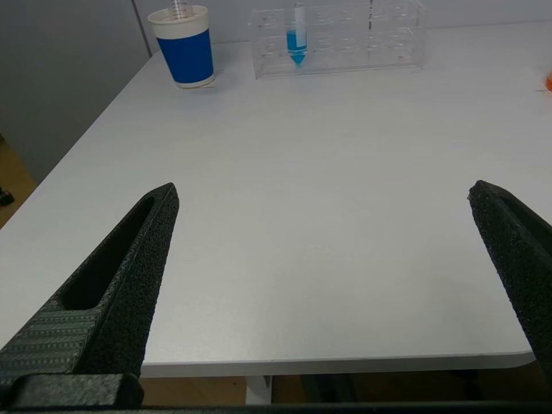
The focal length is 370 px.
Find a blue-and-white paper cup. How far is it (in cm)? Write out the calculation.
Pixel: (181, 33)
Endpoints: (162, 50), (209, 44)
Size in the image = sqrt((209 - 162)^2 + (50 - 44)^2) = 47 px
Real size ≈ 6.2 cm
Depth = focal length * real size / size in the image = 370 * 6.2 / 47 = 48.8 cm
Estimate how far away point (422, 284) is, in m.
0.249
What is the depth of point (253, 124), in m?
0.428
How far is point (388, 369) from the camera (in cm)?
21.5
